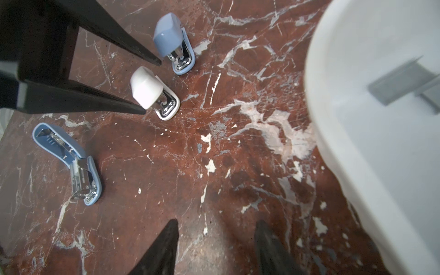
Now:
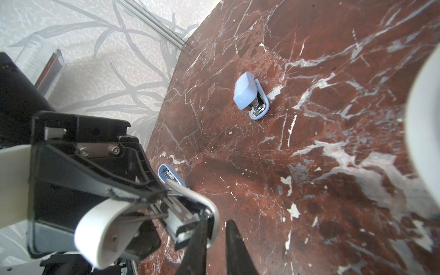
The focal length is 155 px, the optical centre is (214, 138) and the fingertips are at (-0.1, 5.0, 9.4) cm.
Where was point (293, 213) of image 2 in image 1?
[210, 169]
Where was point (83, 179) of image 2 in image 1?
out of view
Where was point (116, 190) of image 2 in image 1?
out of view
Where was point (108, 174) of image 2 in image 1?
out of view
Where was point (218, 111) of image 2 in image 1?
[135, 60]
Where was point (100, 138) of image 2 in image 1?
out of view
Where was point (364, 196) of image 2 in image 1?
[266, 146]
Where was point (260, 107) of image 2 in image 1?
[185, 60]
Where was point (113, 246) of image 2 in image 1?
out of view
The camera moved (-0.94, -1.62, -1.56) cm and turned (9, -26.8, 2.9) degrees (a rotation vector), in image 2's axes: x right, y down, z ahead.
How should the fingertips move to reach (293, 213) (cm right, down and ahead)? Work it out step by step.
Same point in image 1: (210, 169)
Lens distortion: small, but non-square pixels can throw off triangulation
Depth ≈ 13.0 cm
Right of the camera ≈ 6.7 cm
Down from the camera ≈ 5.9 cm
From the fingertips = (right, down, depth) - fingertips = (6.7, 5.9, 13.0) - (-0.1, 5.0, 9.4) = (6.8, 0.9, 3.6) cm
Between the fingers? no
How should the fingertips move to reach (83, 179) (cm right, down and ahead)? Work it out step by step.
Same point in image 1: out of view, so can't triangulate
Depth ≈ 8.9 cm
Right of the camera ≈ -7.5 cm
Down from the camera ≈ 2.2 cm
From the fingertips = (right, down, depth) - fingertips = (-7.5, 2.2, 8.9) - (-0.1, 5.0, 9.4) = (-7.4, -2.8, -0.5) cm
Between the fingers? no
